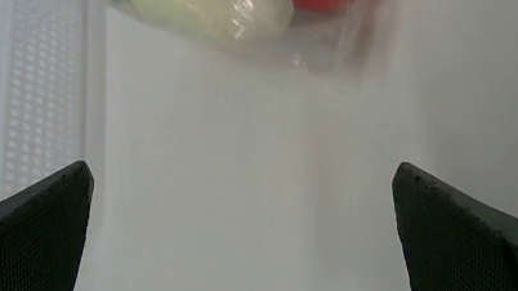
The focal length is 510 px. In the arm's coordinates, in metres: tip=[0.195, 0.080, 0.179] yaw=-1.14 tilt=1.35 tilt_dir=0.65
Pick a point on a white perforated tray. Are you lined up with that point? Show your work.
White perforated tray: pixel (1, 104)
Spot straight below the gripper: (459, 261)
Offset right in the image: about -0.356 m
Offset up in the image: about 0.171 m
Image right, in the arm's axes = (cos(yaw), sin(yaw)) = (cos(-1.14), sin(-1.14)) = (0.418, -0.909)
Image up, in the arm's axes = (-sin(yaw), cos(yaw)) = (0.909, 0.418)
Move = offset right * image right + offset up * image up = -0.356 * (0.418, -0.909) + 0.171 * (0.909, 0.418) = (0.007, 0.395) m
Target = tip + move = (0.195, 0.080) + (0.007, 0.395) = (0.202, 0.475) m
Distance to move = sqrt(0.007^2 + 0.395^2) = 0.395 m
Lined up (within 0.02 m)? 0.395 >= 0.02, so no
